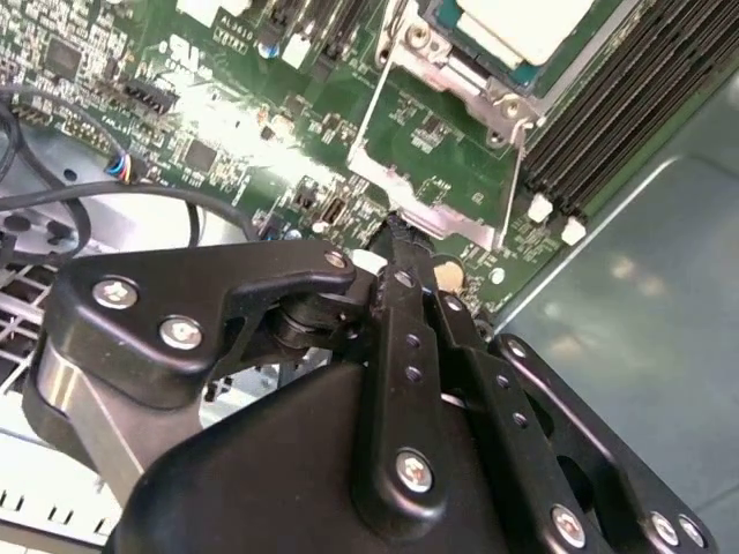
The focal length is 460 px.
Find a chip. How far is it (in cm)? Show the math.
Position in the image: (62, 60)
Edges: (55, 73), (69, 46)
Apparent size = √((69 - 55)² + (73 - 46)²) = 30 px
Actual size ≈ 1.2 cm
Depth = focal length · actual size / apparent size = 460 · 1.2 / 30 = 18.4 cm
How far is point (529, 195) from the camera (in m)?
0.19
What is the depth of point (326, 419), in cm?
7.2
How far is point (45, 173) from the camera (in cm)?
18.8
